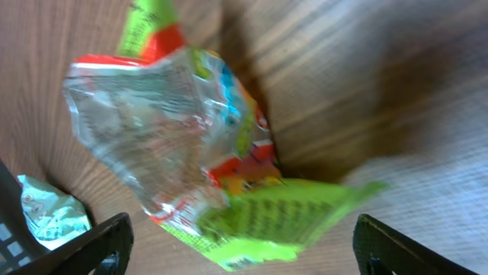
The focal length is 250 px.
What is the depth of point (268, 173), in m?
0.13
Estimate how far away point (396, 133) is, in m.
0.11
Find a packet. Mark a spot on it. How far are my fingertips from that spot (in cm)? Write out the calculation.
Where the fingertips would meet: pixel (241, 227), depth ≈ 9.5 cm
Packet: pixel (168, 118), depth ≈ 9.4 cm
Forward = object depth - fingertip depth = 9.4 - 9.5 = -0.1 cm
Right of the fingertips ≈ -2.7 cm
Down from the fingertips ≈ -4.1 cm
Distance = sqrt(forward^2 + right^2 + down^2) = sqrt((-0.1)^2 + (-2.7)^2 + (-4.1)^2) = 4.9 cm
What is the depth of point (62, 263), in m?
0.06
